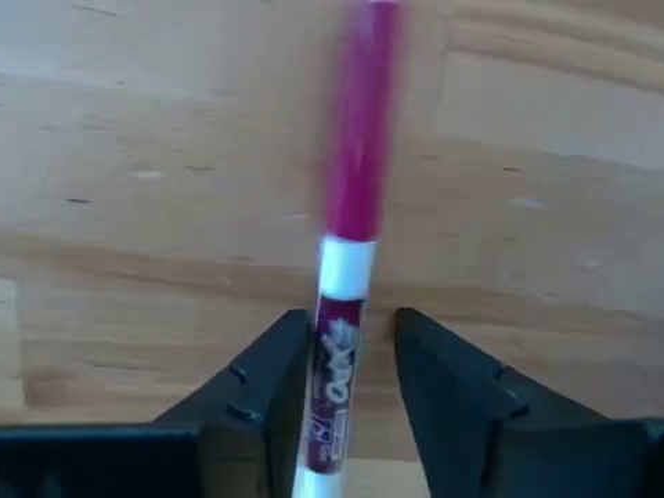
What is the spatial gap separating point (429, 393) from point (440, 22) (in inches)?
2.90

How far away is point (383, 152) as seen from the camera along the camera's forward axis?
99mm

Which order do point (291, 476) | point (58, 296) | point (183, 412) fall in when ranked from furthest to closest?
1. point (58, 296)
2. point (291, 476)
3. point (183, 412)

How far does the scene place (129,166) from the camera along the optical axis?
9.5 centimetres

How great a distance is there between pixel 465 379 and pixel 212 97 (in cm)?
7.2

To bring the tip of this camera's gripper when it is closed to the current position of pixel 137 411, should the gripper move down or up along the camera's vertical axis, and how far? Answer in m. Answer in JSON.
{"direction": "down", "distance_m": 0.023}

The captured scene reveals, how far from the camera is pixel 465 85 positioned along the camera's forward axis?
3.85 inches

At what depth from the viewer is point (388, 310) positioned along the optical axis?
0.370ft

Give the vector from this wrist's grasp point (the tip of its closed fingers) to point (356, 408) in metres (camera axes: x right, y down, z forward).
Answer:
(0.001, 0.024, 0.012)

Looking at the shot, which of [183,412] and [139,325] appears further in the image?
[139,325]

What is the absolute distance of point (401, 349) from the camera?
0.098 metres

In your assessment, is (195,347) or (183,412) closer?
(183,412)

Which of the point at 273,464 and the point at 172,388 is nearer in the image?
the point at 273,464

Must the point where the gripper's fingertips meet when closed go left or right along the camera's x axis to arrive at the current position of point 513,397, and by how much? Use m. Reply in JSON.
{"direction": "right", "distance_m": 0.021}

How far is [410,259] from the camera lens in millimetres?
109

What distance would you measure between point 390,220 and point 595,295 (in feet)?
0.192

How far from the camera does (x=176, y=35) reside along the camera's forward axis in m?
0.088

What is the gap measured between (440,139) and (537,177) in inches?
1.00

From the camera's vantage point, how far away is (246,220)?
0.333 ft

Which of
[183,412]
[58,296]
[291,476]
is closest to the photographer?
[183,412]

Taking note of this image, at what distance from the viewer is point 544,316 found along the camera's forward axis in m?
0.119

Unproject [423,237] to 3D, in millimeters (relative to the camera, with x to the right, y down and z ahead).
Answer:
(22, -3, 108)

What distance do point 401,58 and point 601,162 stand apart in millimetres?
53

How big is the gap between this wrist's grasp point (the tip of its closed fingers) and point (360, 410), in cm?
2.7

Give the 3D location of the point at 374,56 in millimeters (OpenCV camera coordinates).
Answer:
(8, -39, 92)

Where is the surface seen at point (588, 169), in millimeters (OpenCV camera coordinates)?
(60, -19, 107)

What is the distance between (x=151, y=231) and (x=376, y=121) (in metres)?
0.055
